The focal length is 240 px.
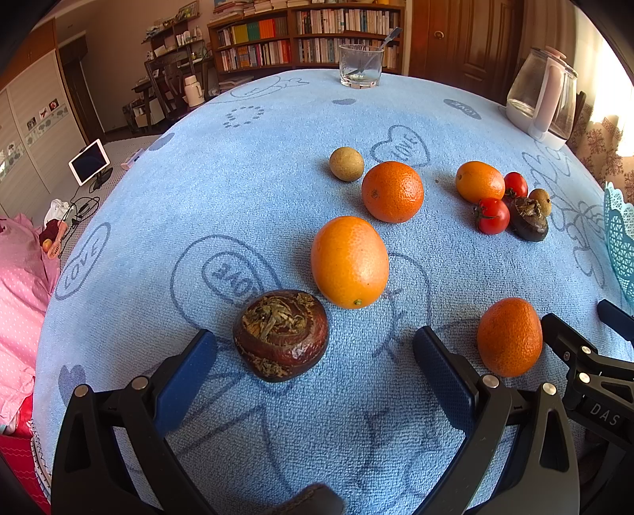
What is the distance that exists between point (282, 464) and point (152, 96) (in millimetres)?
3471

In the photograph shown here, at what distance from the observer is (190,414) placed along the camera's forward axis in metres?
0.09

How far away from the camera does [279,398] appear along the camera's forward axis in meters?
0.09

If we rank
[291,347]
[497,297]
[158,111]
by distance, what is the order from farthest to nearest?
[158,111] > [497,297] > [291,347]

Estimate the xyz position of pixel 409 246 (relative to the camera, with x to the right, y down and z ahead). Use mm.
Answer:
(58, -9, 140)

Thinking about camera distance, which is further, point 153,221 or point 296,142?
point 296,142

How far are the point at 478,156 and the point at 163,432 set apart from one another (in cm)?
31.8

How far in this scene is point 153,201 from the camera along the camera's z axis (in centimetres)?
17.0

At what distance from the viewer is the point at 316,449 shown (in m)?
0.08

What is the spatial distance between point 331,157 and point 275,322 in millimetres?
131

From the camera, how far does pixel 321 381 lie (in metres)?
0.10

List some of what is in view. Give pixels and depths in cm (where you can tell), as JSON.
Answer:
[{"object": "mandarin", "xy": [509, 337], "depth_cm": 7.6}, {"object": "dark brown water chestnut", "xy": [281, 333]}, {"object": "small brown fruit", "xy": [346, 163], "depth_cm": 16.3}, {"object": "blue cloth-covered table", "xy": [245, 190], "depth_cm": 17.3}]

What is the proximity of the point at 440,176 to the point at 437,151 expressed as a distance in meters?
0.04

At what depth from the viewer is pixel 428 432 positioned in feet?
0.26

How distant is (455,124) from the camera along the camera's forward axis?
0.24 metres

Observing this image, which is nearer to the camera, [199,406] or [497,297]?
[199,406]

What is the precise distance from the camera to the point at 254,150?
203 mm

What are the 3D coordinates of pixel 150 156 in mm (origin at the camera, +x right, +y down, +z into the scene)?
(-187, -119, 213)
